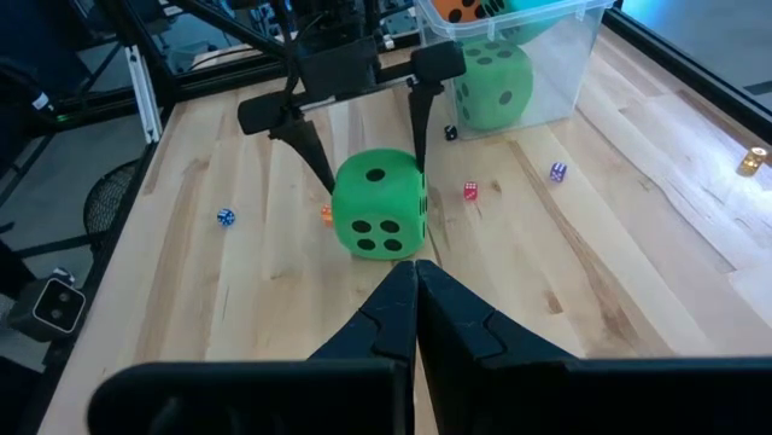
the small blue die at pixel 559,168 depth along approach from the fingertips: 307 mm
forward reach from the jaw tips to the green die at pixel 379,193: 220 mm
